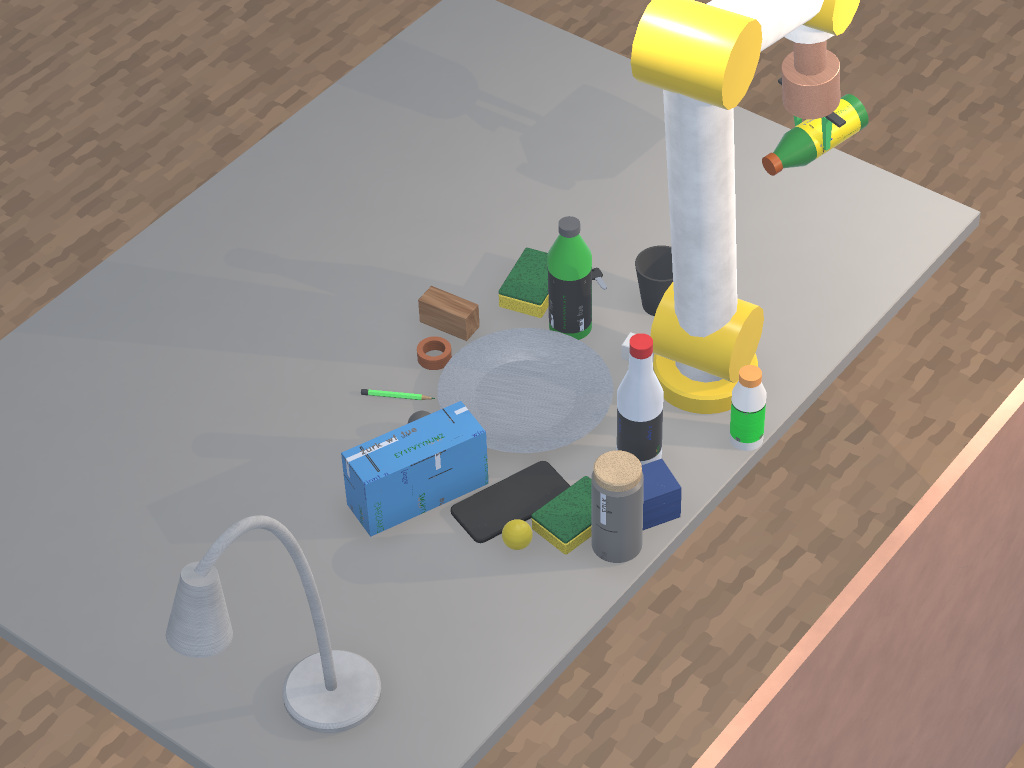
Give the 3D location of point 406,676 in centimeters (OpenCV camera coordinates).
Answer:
(-13.0, 36.1, 283.4)

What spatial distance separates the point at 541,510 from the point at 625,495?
0.540 feet

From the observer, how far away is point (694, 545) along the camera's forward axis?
4.064 meters

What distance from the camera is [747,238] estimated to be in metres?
3.387

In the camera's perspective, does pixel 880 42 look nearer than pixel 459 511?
No

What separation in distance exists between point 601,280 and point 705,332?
311mm

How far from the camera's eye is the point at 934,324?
4443 millimetres

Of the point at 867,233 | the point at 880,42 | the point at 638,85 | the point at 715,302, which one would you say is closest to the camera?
the point at 715,302

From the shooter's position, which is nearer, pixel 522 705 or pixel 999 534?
pixel 522 705

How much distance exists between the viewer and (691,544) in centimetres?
406.6

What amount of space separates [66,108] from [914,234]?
2.274 metres

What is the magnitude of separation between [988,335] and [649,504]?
5.425ft

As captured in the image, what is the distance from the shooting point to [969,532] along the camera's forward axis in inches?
115.19

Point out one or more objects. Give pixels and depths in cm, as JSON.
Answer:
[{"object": "sponge", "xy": [566, 517], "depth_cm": 297.3}]

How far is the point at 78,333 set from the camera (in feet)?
10.769

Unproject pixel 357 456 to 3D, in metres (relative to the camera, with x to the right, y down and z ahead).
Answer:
(-0.199, 0.093, 2.958)

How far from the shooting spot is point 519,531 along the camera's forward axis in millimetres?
2947

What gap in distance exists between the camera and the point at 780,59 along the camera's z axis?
5045 millimetres
